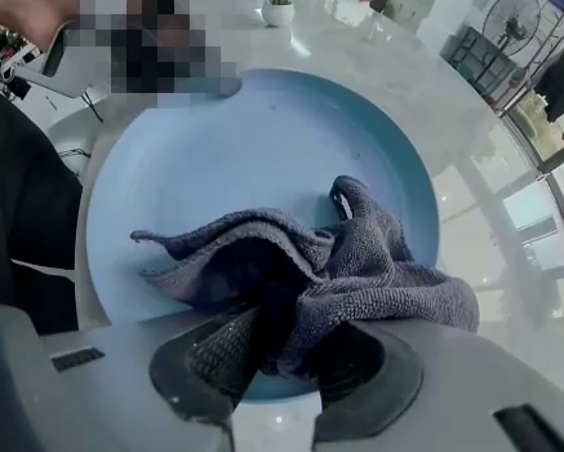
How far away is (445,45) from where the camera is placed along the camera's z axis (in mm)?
1334

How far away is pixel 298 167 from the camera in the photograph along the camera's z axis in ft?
0.44

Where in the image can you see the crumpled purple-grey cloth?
(318, 265)

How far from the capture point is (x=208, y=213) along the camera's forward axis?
0.439 feet

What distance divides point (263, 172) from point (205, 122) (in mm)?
71

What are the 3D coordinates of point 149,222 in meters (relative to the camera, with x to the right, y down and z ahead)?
(-0.103, 0.000, 0.136)

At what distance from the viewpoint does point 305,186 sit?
0.13 metres

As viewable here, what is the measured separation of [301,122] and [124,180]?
15.3cm

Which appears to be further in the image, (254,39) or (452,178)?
(254,39)

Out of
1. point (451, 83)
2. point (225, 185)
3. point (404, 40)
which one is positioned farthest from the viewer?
point (404, 40)

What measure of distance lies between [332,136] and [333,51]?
24.1cm

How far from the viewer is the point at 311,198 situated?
131 mm

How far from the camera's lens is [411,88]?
228 millimetres

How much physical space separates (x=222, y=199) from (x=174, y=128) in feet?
0.26

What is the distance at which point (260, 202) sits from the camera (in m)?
0.13

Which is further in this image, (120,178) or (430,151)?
(430,151)

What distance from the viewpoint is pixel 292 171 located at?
13.3 centimetres

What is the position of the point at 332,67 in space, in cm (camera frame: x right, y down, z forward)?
(7.2, -22.9, 22.3)
